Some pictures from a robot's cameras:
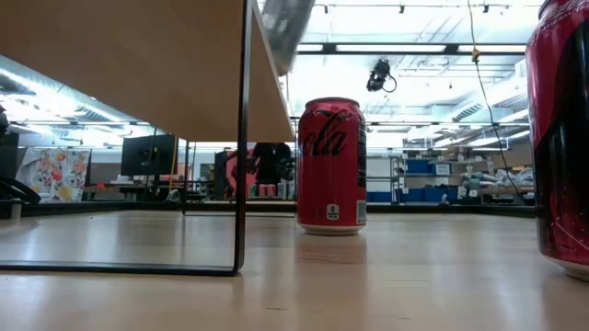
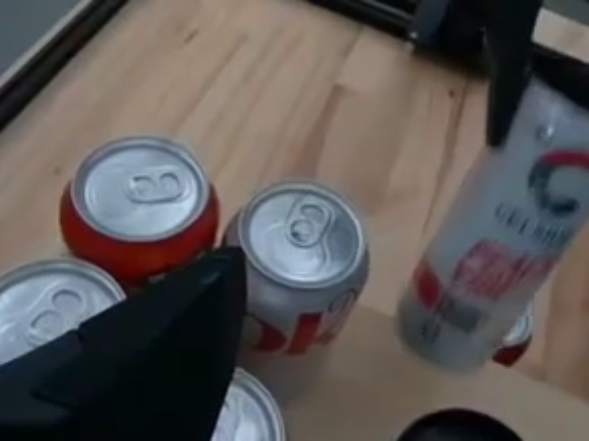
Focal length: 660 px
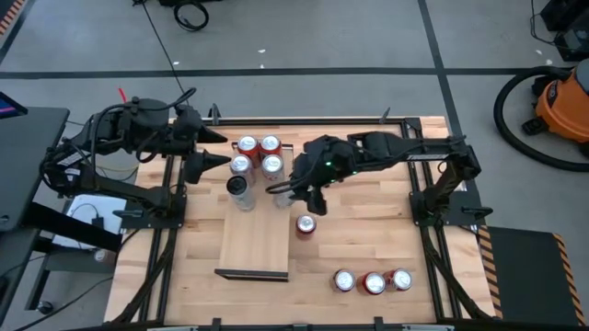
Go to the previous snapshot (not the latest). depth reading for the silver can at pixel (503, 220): 279 millimetres
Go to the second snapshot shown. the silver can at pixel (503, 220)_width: 54 millimetres
